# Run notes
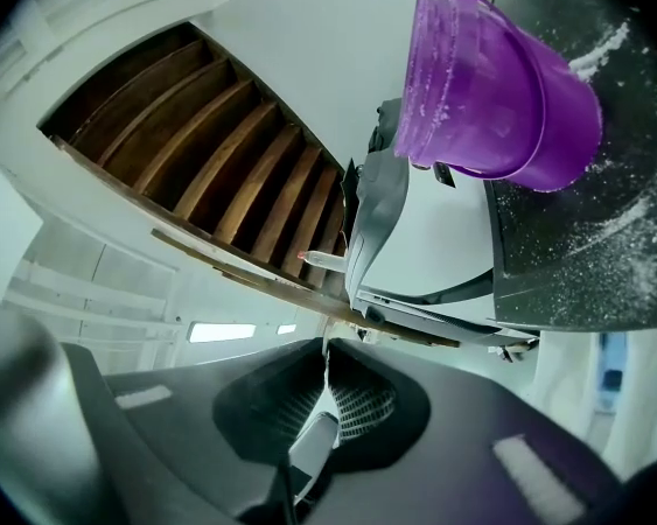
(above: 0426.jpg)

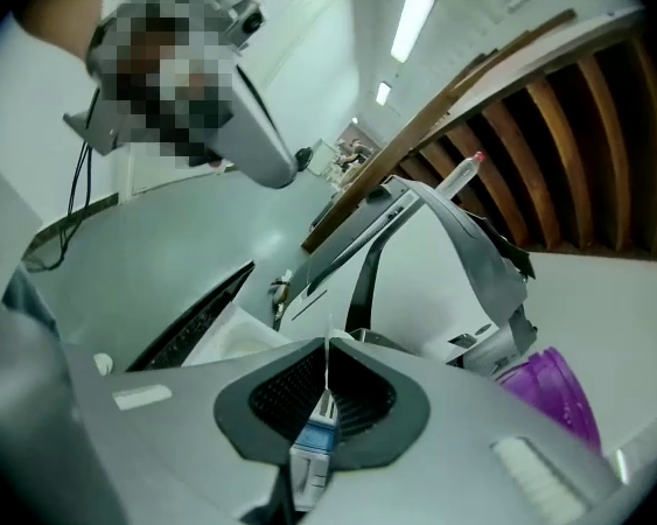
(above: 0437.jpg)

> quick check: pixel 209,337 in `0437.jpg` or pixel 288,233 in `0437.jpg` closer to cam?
pixel 209,337 in `0437.jpg`
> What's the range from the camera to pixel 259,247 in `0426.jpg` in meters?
1.139
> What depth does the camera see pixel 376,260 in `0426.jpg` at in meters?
0.431
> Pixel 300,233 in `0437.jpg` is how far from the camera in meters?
1.901
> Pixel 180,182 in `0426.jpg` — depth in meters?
0.762
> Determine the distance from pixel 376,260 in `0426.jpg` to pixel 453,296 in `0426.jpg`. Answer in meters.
0.236
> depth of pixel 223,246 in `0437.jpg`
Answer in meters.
1.217
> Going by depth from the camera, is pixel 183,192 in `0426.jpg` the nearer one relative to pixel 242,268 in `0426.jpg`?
Yes
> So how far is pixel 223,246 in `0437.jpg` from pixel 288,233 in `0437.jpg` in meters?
0.706
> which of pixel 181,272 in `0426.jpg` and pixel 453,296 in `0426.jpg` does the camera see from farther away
pixel 181,272 in `0426.jpg`
